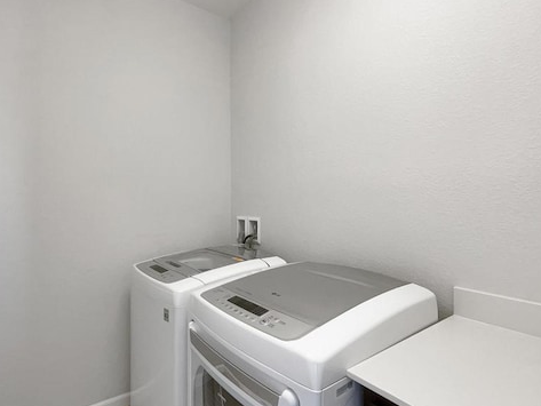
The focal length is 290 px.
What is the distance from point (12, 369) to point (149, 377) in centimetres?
75

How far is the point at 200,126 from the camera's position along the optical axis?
193 centimetres

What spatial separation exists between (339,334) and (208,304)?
42 cm

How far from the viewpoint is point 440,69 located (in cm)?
106

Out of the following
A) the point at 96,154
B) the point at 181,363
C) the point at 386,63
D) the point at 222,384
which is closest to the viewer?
the point at 222,384

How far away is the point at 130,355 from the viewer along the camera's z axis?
1.49 m

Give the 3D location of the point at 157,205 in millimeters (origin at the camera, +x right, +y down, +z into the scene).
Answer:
(-716, 18, 1733)

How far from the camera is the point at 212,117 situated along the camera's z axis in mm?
1991

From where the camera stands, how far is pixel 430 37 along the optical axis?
1.09 m

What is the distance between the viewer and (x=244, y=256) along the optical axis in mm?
1461

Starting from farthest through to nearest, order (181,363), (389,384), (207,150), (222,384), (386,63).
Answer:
(207,150) > (386,63) > (181,363) > (222,384) > (389,384)

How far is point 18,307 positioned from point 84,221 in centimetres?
50

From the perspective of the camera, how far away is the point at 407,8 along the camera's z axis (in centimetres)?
115

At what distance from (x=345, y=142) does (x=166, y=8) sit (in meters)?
1.43

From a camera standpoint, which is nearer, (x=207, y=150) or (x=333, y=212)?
(x=333, y=212)

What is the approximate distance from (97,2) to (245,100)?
0.97m

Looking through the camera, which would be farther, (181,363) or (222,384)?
(181,363)

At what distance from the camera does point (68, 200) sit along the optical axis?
1.43 m

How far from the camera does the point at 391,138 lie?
1.20 meters

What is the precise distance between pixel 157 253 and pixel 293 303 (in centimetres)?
118

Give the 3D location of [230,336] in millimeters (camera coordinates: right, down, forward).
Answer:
(-115, 373, 777)

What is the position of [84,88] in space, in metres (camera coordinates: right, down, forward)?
(-1.01, -0.61, 1.48)

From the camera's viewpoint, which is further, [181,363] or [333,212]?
[333,212]
